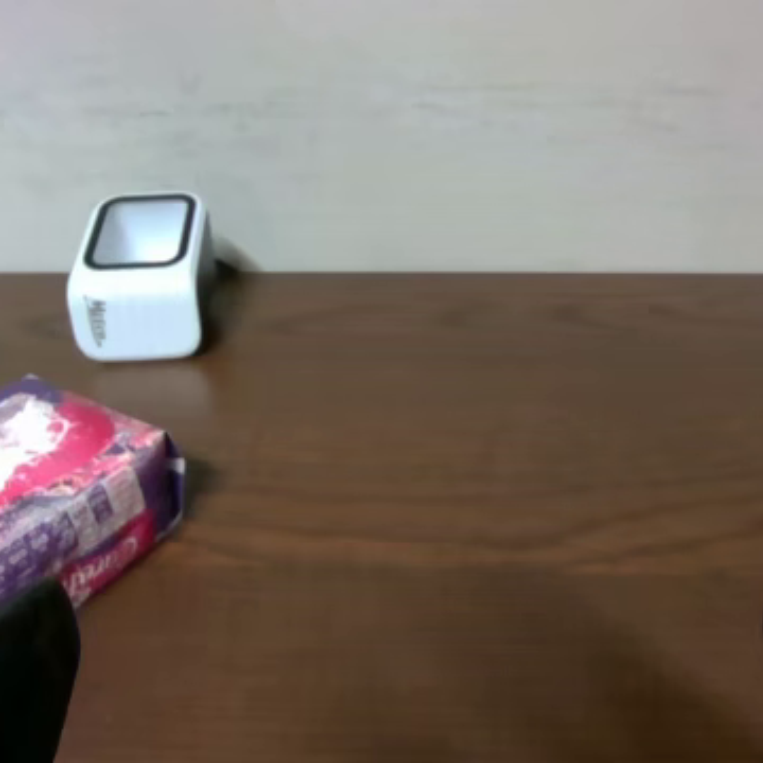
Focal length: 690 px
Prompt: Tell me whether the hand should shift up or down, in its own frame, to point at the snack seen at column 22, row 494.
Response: down

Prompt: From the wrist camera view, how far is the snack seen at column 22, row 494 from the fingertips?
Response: roughly 244 millimeters

